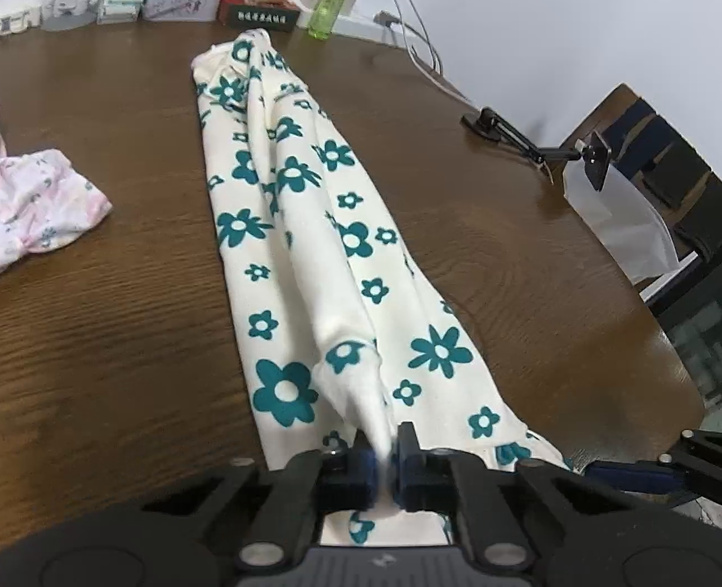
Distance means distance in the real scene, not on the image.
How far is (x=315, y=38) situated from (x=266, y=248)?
46.0 centimetres

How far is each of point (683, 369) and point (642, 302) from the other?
0.324 ft

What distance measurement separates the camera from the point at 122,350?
0.17 metres

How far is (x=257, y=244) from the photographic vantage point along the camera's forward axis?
0.719 ft

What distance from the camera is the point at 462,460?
0.310ft

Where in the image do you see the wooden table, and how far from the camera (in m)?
[79, 356], 0.157 m

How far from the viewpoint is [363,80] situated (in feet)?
1.53

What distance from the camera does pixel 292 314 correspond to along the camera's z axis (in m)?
0.20

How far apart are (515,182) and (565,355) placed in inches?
9.46

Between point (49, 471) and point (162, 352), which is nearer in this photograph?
point (49, 471)

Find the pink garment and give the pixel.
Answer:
[1,194]

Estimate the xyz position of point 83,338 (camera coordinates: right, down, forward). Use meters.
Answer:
(-0.130, 0.018, 0.163)

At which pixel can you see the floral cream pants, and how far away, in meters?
(296, 200), 0.202 meters

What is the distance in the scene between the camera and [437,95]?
0.54 metres

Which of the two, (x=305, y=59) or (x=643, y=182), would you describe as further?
(x=643, y=182)

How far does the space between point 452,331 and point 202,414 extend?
130 millimetres

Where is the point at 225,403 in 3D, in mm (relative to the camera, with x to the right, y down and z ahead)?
(-61, 48, 174)

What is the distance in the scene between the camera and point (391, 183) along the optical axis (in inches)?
13.14

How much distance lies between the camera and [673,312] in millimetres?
1048

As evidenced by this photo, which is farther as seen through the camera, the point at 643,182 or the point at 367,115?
the point at 643,182
